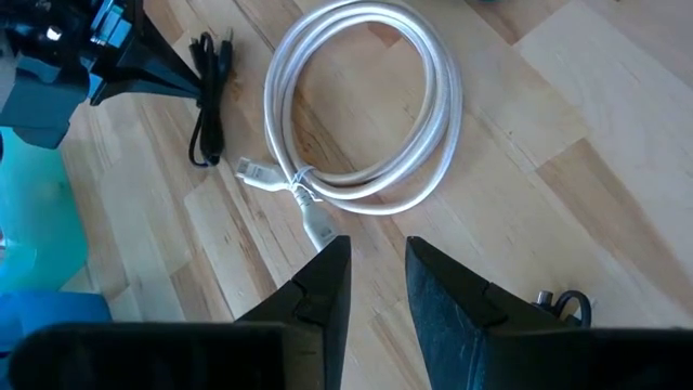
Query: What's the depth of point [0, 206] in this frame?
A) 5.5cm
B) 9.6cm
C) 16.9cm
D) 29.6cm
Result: D
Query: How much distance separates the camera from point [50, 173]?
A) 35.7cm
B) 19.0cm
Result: A
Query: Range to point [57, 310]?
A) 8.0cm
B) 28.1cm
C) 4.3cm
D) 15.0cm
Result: B
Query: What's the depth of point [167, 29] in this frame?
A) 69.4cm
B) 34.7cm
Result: B
